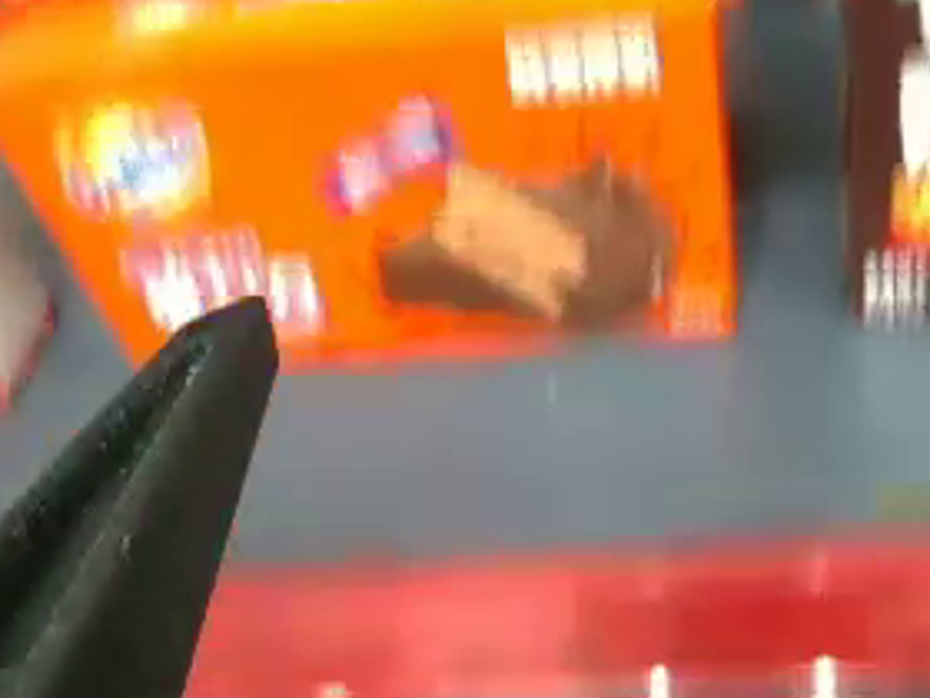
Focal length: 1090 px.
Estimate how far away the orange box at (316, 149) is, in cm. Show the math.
Real size ≈ 16.8 cm
Opposite edges: (14, 167), (724, 126)
Size in the image = √((724 - 14)² + (167 - 126)²) = 711 px
Depth = focal length · real size / size in the image = 1090 · 16.8 / 711 = 25.8 cm
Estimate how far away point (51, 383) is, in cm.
31.6
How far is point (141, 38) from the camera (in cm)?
24.0
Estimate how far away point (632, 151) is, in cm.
25.1
